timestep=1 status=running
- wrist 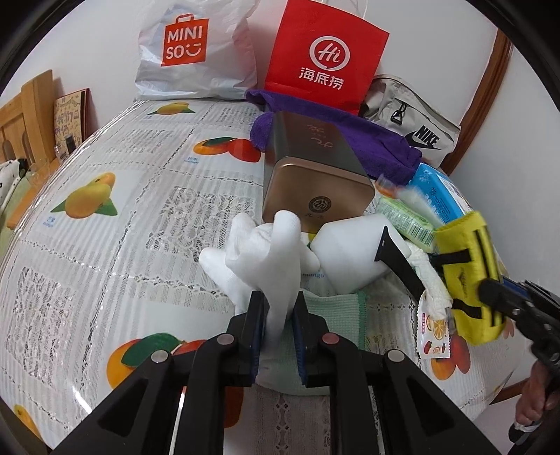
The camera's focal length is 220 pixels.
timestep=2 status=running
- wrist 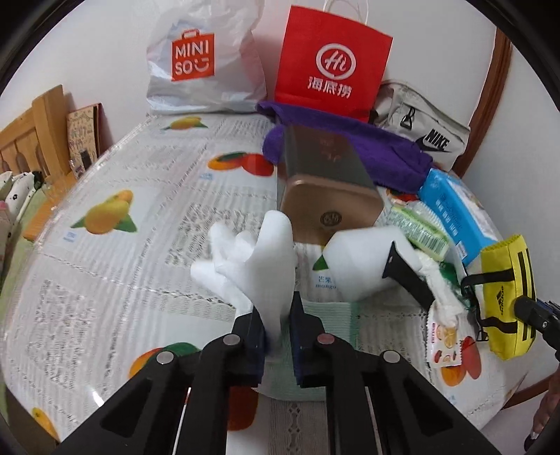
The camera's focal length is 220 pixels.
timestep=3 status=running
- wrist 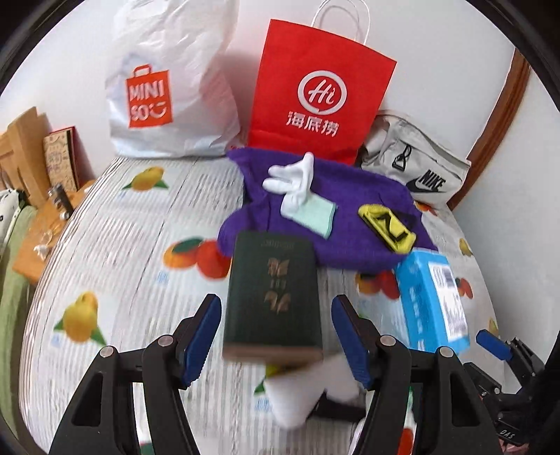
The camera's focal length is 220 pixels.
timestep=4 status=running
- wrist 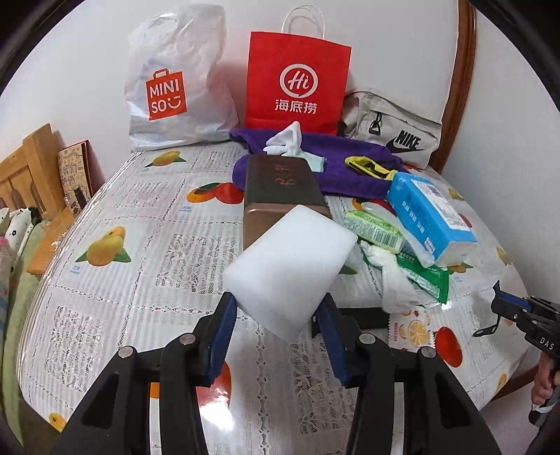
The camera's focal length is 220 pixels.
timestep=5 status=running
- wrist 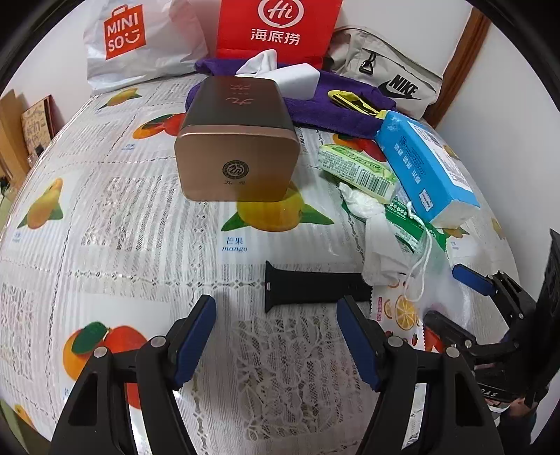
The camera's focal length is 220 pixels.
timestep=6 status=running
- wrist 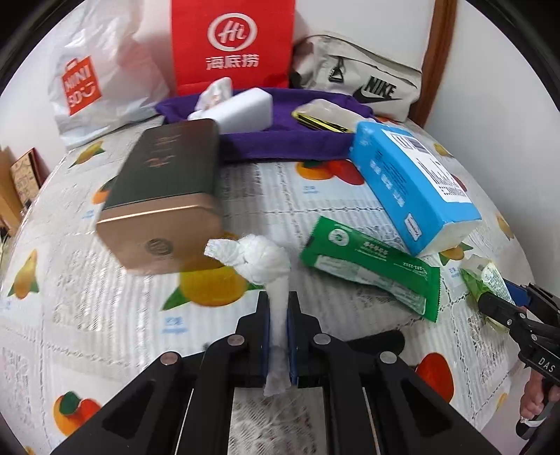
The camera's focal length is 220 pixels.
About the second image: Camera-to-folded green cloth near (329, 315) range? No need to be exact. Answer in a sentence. The folded green cloth near (329, 315) has a depth from the camera of 135 millimeters.
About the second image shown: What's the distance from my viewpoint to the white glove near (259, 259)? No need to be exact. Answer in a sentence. The z-distance from the camera to the white glove near (259, 259) is 97 millimeters.
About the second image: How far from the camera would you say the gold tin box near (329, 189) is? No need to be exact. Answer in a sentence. As far as I can tell, the gold tin box near (329, 189) is 148 millimeters from the camera.
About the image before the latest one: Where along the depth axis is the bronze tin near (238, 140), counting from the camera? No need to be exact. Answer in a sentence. The bronze tin near (238, 140) appears at a camera distance of 119 millimeters.
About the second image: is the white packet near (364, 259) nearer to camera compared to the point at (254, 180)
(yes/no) yes
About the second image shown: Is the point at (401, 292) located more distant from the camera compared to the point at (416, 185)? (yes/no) no
